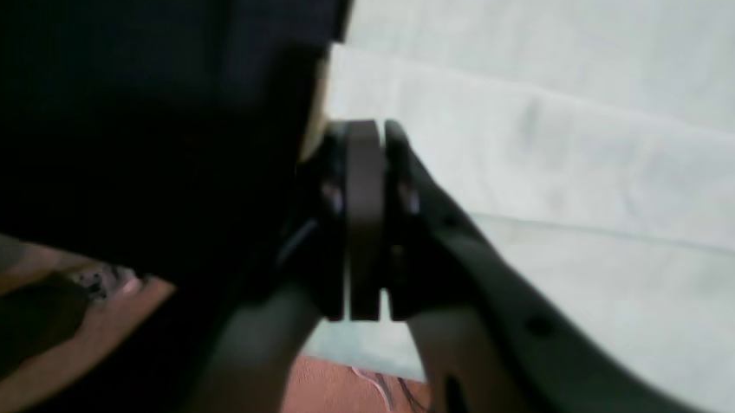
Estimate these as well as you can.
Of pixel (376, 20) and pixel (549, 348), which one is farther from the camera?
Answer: Pixel (376, 20)
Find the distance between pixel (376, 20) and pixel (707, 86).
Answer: 10.3 centimeters
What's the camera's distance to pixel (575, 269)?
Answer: 15.8 centimeters
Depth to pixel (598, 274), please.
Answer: 15.8 centimeters
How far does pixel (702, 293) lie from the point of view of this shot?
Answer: 15.7 centimeters
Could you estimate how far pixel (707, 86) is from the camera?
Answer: 14.1 centimeters
